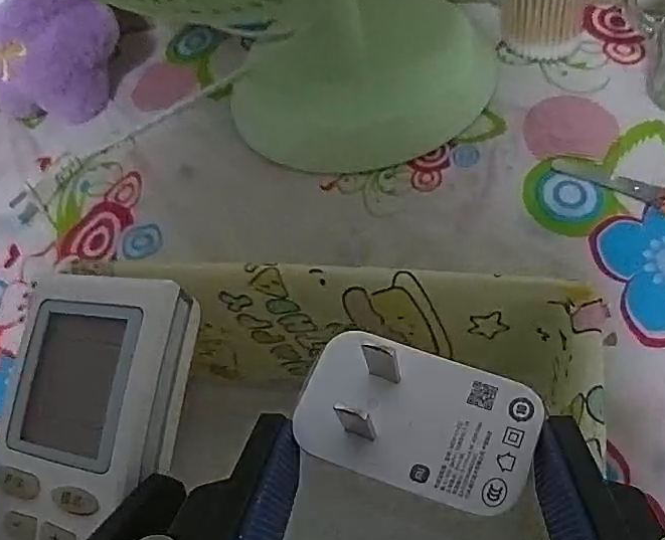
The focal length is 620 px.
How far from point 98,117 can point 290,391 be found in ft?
0.974

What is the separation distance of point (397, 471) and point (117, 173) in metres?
0.346

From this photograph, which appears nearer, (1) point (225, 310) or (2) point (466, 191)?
(1) point (225, 310)

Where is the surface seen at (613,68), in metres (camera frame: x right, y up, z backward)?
(0.180, 0.134, -0.361)

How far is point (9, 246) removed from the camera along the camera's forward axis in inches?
15.33

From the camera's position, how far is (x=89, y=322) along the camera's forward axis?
14.4 centimetres

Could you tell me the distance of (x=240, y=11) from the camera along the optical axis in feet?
0.874

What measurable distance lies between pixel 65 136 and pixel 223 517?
42.6 cm

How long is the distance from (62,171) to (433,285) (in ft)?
1.081

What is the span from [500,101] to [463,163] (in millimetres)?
56

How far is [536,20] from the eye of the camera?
0.353 m

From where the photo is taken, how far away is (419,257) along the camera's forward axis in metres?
0.313

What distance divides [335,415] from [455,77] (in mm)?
289

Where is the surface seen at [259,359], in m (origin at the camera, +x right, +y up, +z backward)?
(-0.030, -0.036, -0.247)

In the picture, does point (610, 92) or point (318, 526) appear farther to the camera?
point (610, 92)

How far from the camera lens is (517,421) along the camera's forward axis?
4.43 inches

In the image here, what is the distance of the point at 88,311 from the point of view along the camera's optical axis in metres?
0.146

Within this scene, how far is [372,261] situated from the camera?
318mm

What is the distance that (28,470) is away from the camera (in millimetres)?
131

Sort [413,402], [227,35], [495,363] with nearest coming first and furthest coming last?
1. [413,402]
2. [495,363]
3. [227,35]

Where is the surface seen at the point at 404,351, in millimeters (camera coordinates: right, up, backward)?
(14, -16, -124)

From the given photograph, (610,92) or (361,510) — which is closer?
(361,510)

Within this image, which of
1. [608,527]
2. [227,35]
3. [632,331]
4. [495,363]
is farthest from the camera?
[227,35]
